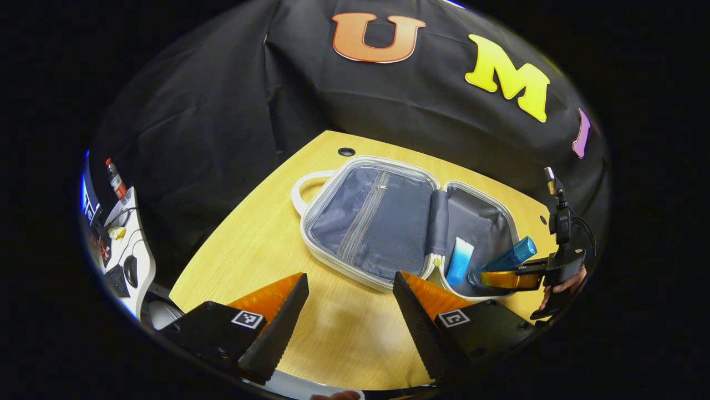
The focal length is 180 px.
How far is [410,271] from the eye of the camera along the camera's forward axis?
0.773ft

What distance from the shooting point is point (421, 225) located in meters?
0.297

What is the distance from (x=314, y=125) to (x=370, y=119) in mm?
226

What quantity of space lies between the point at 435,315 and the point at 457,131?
0.605m

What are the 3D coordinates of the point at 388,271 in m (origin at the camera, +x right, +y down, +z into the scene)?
(0.050, 0.116, 0.235)

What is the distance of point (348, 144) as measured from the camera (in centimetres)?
56.3

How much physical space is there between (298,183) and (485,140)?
0.610m

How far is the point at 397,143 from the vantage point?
58.8cm

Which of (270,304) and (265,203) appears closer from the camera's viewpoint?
(270,304)

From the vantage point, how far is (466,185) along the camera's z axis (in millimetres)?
364

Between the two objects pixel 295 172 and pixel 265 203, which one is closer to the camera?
pixel 265 203

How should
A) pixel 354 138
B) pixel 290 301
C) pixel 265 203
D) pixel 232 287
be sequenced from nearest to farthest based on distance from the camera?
pixel 290 301 < pixel 232 287 < pixel 265 203 < pixel 354 138

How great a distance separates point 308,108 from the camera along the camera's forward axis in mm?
564

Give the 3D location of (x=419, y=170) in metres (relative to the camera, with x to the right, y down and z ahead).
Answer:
(0.148, -0.081, 0.379)

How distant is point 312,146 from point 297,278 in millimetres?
500

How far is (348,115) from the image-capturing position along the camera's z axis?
21.90 inches

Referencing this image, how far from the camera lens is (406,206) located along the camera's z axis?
327mm
